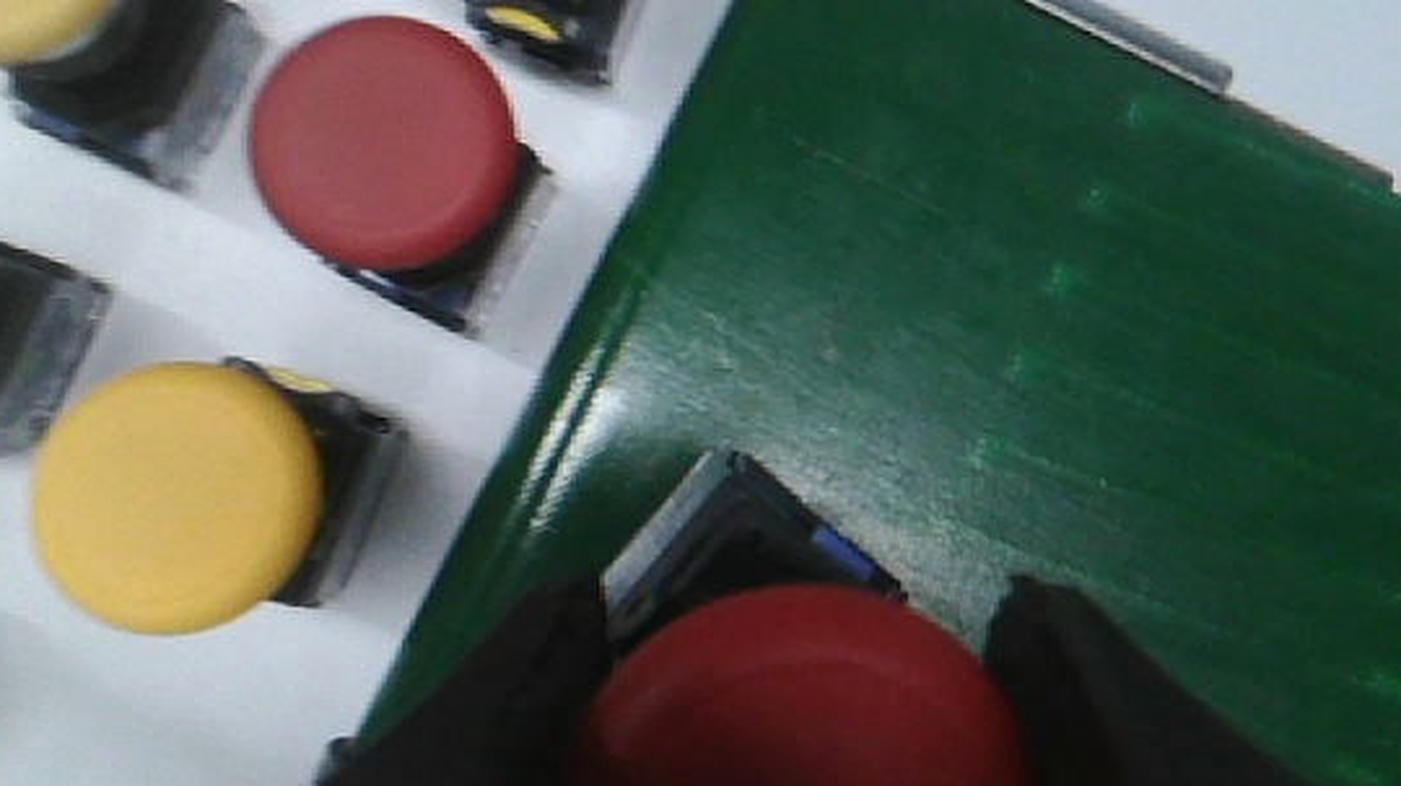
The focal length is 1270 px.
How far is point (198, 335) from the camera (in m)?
0.251
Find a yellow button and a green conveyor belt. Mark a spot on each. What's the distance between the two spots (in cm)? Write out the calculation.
Yellow button: pixel (177, 507), depth ≈ 17.7 cm
Green conveyor belt: pixel (1041, 312), depth ≈ 20.0 cm
Offset across the image ≈ 12.7 cm
Depth offset = 20.0 - 17.7 = 2.3 cm
Total distance = √(offset across the image² + depth offset²) = √(12.7² + 2.3²) = 12.9 cm
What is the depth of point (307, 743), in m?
0.247
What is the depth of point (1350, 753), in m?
0.199
